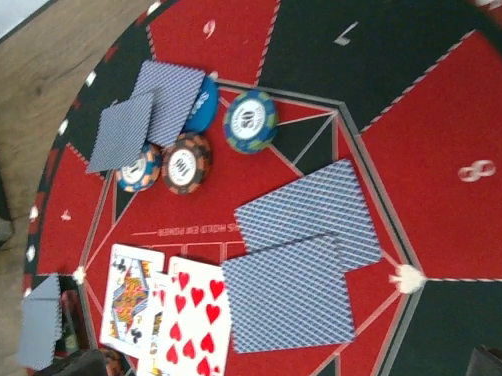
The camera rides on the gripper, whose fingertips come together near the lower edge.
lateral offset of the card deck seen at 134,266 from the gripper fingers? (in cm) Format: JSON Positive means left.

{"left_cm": 12}

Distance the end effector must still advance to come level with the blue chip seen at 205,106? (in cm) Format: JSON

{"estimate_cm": 23}

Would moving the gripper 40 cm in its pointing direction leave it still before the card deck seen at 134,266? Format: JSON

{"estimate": false}

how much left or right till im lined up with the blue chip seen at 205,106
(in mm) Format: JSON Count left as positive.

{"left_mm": 60}

